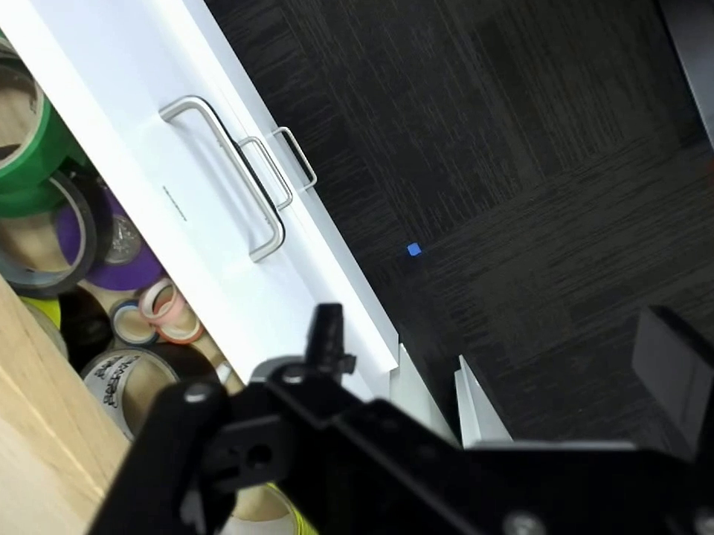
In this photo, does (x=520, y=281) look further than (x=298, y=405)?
Yes

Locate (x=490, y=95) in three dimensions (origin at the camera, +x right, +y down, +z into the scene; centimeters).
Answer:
(25.4, -32.8, 102.6)

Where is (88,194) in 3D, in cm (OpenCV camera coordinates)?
(-16.7, -4.6, 35.2)

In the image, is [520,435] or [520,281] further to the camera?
[520,435]

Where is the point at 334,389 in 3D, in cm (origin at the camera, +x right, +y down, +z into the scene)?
(-0.4, 2.5, 11.1)

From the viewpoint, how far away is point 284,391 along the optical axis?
110 mm

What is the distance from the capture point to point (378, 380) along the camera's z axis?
2.714ft

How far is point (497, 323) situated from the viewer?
3.744 feet

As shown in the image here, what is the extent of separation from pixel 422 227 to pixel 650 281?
1.592 feet

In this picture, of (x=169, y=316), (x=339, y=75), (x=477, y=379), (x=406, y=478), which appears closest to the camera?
(x=406, y=478)

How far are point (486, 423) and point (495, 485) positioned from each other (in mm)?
992

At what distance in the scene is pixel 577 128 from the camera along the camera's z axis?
3.368 feet

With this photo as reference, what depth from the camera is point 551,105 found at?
1021mm

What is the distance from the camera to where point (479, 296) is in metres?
1.129

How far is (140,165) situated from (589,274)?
100.6 centimetres

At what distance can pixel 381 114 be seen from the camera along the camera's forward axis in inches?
41.38

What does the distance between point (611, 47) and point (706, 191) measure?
13.33 inches

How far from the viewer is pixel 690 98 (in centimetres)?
99.4

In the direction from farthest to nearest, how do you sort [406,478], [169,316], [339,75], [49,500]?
1. [339,75]
2. [169,316]
3. [49,500]
4. [406,478]

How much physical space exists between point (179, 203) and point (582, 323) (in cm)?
101.5

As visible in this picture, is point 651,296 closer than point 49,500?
No

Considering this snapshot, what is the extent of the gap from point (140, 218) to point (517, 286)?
0.942 metres

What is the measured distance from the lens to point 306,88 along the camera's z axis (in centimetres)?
105.1
